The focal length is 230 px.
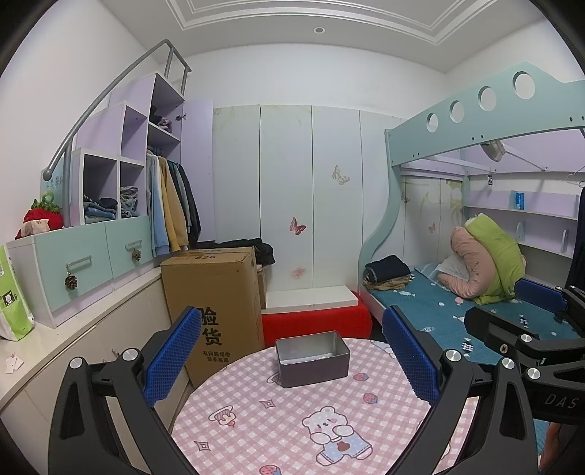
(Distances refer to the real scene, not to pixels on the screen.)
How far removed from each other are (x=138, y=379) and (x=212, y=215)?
1.64 m

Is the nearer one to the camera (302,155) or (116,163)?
(116,163)

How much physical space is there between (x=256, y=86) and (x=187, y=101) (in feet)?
1.86

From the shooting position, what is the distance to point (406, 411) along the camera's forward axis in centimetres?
28.7

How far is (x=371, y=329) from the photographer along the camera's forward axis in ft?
5.00

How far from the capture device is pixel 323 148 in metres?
1.62

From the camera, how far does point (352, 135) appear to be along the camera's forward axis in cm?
161.4

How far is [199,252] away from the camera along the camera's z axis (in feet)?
3.87

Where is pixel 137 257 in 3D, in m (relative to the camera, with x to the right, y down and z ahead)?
(-0.739, 0.057, 0.887)

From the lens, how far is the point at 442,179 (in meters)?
1.71

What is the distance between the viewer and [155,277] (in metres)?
0.94

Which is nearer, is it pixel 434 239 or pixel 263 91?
pixel 263 91

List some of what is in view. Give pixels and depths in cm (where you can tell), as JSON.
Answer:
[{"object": "bunk bed", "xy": [438, 310], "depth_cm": 112.6}, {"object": "wardrobe", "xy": [311, 197], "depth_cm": 168.0}, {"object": "round tabletop", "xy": [277, 424], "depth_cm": 30.1}, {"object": "grey tin", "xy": [313, 359]}]

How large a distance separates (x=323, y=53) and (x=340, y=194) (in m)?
1.34

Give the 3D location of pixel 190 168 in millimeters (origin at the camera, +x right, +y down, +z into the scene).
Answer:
(-762, -560, 1477)

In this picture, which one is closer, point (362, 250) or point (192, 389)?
point (192, 389)

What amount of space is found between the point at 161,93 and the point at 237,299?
1.48 m

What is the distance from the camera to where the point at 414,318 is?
1102 millimetres
